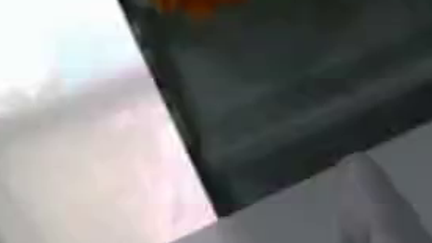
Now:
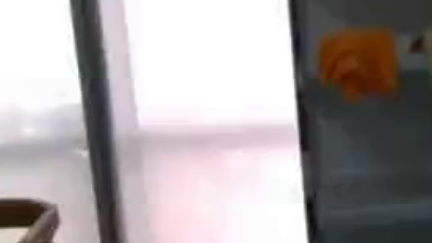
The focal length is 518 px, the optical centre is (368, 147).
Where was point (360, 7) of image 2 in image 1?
out of view
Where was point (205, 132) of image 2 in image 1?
[52, 106]
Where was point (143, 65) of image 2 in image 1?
out of view
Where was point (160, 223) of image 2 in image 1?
[40, 222]
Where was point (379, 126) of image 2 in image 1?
[247, 41]
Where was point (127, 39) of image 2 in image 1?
out of view
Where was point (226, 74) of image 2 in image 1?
[49, 32]
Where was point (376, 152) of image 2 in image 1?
[253, 71]
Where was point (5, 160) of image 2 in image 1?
out of view
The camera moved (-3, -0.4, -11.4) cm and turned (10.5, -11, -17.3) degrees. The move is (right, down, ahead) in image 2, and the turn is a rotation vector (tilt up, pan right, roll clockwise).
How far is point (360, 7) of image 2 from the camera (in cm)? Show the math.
Same point in image 1: out of view, so can't triangulate
Depth ≈ 158.6 cm
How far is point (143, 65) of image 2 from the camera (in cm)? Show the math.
Same point in image 1: out of view, so can't triangulate
Depth ≈ 171.5 cm
